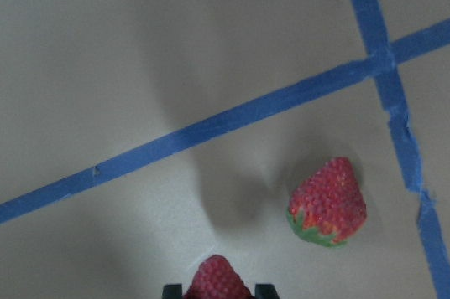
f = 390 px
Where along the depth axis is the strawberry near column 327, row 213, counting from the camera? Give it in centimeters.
That's 15.7 centimeters.
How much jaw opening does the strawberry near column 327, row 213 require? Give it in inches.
Close to 1.3 inches.
